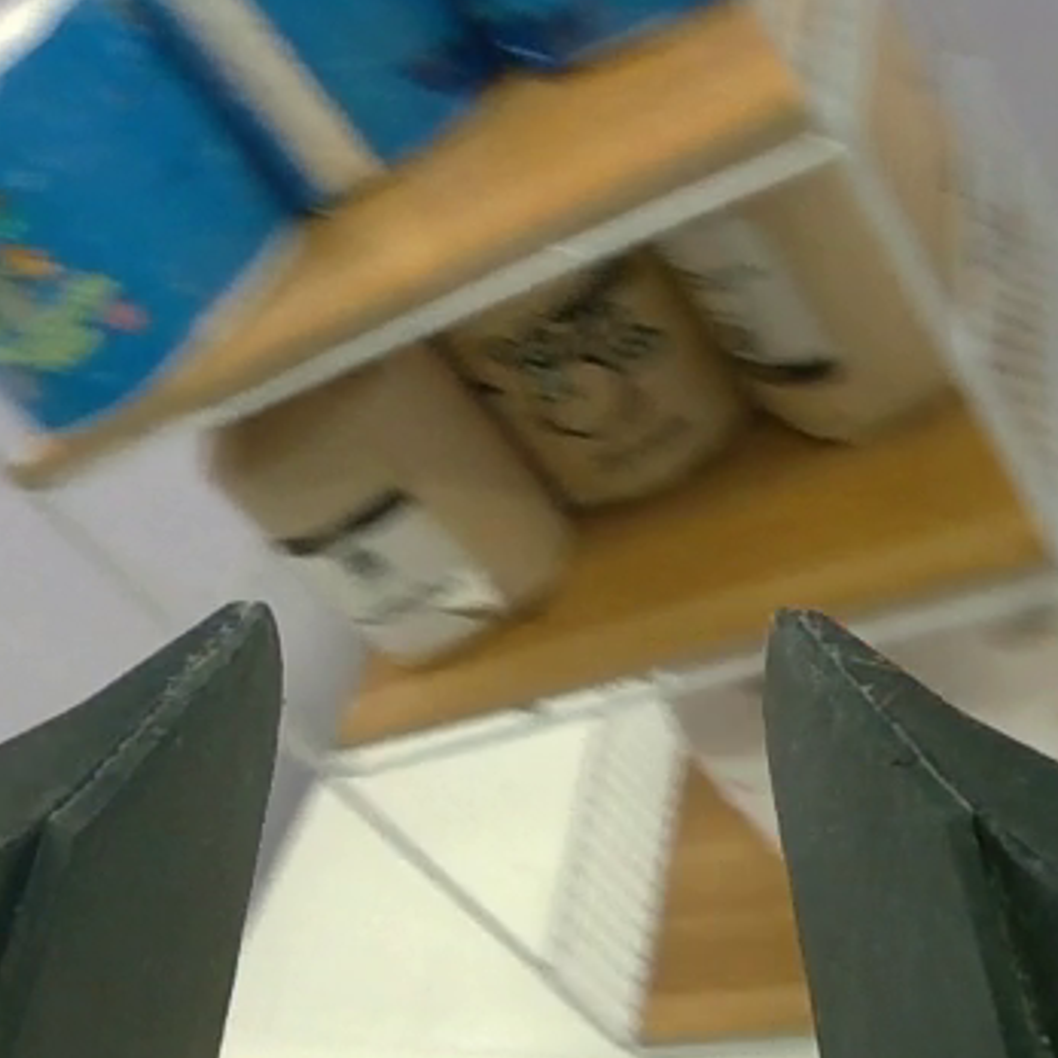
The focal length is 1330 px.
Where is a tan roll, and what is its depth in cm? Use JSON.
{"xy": [370, 471], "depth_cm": 46.0}
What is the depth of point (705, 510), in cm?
48.3
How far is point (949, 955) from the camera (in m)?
0.08
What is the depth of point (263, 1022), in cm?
81.6
